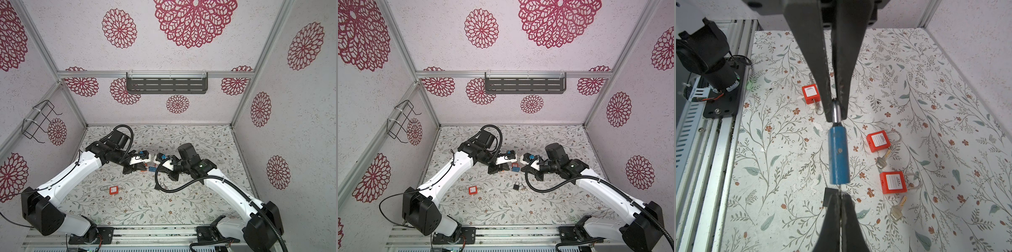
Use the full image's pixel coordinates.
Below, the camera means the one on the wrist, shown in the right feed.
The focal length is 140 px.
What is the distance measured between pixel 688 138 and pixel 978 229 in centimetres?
63.6

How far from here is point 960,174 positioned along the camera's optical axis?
342 millimetres

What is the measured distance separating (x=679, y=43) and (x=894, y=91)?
493 millimetres

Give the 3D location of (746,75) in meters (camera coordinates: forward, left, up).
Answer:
(0.405, 0.287, 0.138)

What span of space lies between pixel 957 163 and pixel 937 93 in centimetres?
20.9

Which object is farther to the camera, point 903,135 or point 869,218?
point 903,135

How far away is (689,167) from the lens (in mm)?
281

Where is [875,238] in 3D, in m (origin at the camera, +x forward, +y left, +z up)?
(0.268, -0.059, -0.195)

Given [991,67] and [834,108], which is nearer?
[834,108]

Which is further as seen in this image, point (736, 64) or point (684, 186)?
point (736, 64)

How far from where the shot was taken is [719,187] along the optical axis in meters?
0.278

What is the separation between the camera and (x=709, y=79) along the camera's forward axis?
0.323m

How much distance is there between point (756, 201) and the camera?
10.72 inches

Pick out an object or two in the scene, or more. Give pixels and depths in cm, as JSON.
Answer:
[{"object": "blue padlock", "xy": [838, 156], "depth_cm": 8.9}, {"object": "loose key", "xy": [881, 162], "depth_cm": 33.2}]

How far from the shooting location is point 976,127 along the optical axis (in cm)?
41.1

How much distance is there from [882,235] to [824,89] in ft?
0.946

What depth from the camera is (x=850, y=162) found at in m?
0.325

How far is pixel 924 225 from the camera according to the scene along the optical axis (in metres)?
0.287
